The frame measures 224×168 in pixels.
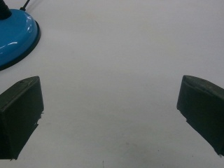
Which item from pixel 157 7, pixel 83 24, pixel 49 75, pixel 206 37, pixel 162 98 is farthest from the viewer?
pixel 157 7

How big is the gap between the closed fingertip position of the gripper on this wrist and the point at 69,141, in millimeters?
71

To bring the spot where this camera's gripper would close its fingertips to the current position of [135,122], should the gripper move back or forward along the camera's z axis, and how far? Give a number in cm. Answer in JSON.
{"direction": "forward", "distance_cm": 4.2}

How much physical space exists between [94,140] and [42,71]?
117 mm

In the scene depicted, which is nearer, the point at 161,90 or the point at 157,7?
the point at 161,90

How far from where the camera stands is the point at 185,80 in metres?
0.088

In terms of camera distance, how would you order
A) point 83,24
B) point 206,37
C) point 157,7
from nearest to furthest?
point 206,37 < point 83,24 < point 157,7

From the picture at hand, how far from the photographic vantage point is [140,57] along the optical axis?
0.211m

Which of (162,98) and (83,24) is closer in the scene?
(162,98)

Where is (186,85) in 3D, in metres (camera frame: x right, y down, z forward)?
(0.041, 0.001, 0.087)

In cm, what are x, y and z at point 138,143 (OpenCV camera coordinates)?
(2.4, 5.5, 14.3)

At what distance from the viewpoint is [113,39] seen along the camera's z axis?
235 millimetres

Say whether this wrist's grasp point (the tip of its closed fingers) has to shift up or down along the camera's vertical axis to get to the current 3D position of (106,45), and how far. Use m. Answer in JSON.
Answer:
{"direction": "up", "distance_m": 0.064}

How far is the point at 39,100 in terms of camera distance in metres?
0.084

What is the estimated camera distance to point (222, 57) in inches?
8.14

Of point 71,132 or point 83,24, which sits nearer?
point 71,132

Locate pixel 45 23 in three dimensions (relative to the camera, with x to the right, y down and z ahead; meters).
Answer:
(-0.123, -0.111, 0.269)

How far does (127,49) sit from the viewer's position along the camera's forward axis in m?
0.220

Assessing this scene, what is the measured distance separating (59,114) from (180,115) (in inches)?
4.96

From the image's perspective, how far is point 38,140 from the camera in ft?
0.473

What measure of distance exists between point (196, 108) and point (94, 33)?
203mm

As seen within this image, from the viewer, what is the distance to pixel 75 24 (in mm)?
263

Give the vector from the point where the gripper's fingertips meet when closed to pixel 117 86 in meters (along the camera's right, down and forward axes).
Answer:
(0.007, -0.004, 0.069)

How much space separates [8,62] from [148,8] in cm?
25.5

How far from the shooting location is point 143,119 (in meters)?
0.156

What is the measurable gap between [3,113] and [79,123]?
10.3cm

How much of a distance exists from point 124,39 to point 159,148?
0.159 meters
